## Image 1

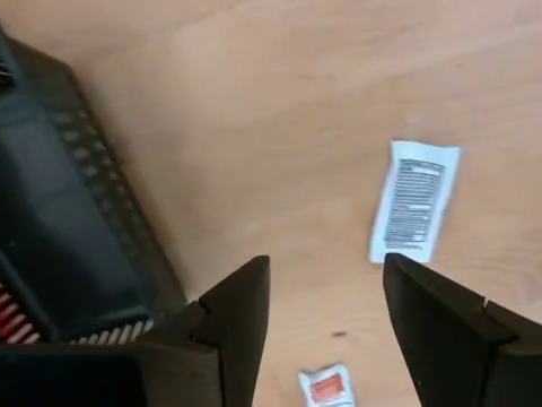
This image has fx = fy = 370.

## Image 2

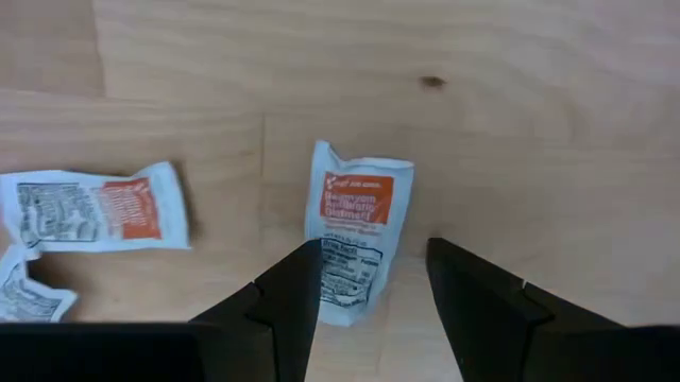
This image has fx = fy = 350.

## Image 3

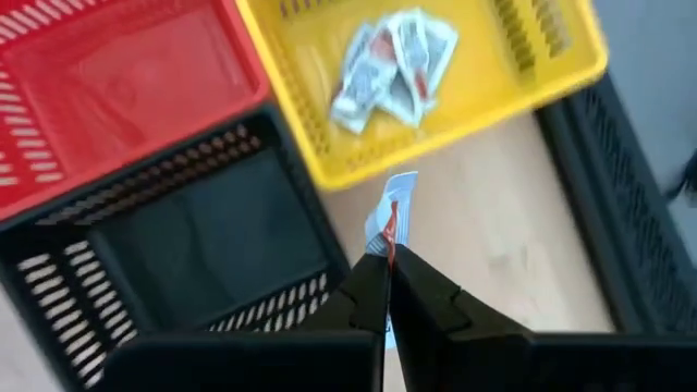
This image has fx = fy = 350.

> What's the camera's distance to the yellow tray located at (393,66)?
About 20.1 cm from the camera.
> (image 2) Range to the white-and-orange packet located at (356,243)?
10.6 cm.
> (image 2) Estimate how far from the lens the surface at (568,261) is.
It's roughly 10.4 cm from the lens.
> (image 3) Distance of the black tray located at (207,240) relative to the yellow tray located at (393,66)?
15.3 cm
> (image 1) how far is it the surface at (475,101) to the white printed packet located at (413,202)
roughly 5.4 cm
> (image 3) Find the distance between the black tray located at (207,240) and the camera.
It's 21.8 cm away.
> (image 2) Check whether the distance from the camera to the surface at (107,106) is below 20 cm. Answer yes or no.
yes
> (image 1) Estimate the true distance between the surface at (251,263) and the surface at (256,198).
8.7 cm
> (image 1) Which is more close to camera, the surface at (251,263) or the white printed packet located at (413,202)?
The surface at (251,263), it seems.
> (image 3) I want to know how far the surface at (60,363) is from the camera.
About 17.2 cm from the camera.
